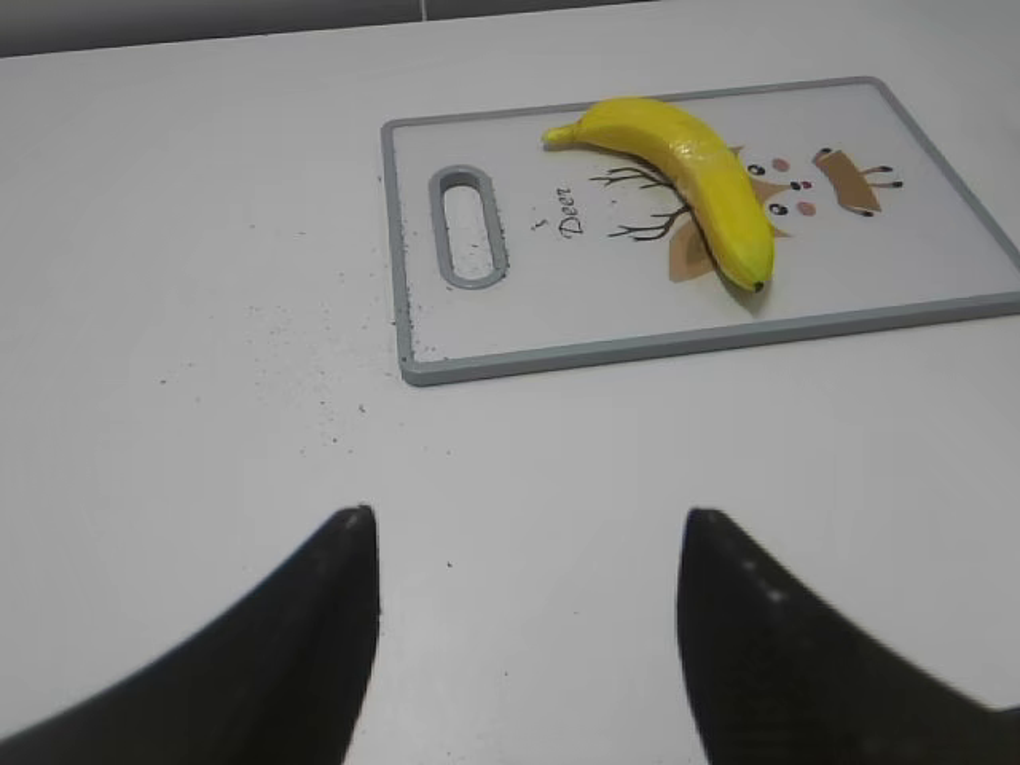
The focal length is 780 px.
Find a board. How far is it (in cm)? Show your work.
Pixel: (525, 303)
Edges: (391, 254), (976, 197)
Apparent size = sqrt((976 - 391)^2 + (254 - 197)^2) = 588 px
Actual size: about 35.4 cm
Depth = focal length * actual size / apparent size = 780 * 35.4 / 588 = 47.0 cm
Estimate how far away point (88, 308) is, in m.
0.449
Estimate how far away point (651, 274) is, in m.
0.445
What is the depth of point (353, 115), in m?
0.557
